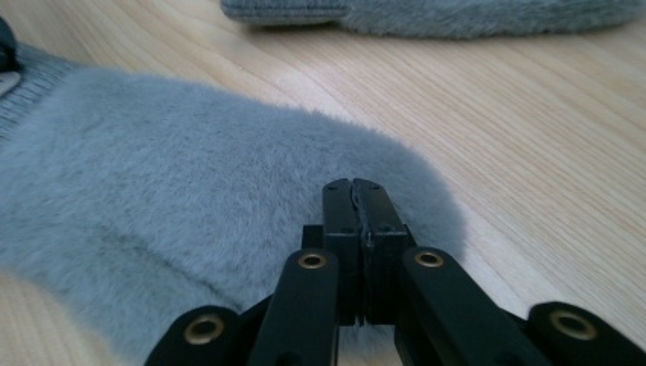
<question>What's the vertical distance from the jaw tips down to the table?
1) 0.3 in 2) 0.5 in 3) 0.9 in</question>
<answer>3</answer>
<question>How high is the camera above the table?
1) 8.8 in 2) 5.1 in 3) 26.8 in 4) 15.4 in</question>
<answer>2</answer>
